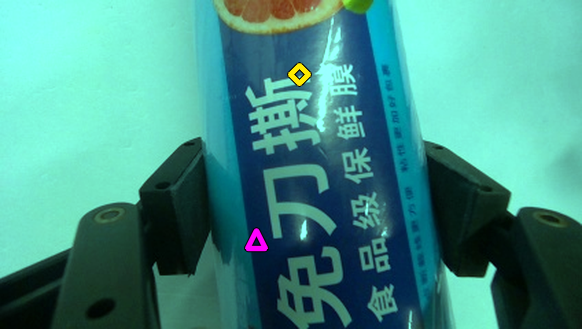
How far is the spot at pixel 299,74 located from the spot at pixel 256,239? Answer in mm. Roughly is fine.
Roughly 35mm.
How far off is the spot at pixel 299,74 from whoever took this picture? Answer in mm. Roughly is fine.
The camera is 61mm from the spot at pixel 299,74.
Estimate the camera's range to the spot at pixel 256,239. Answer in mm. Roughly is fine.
Close to 61mm.
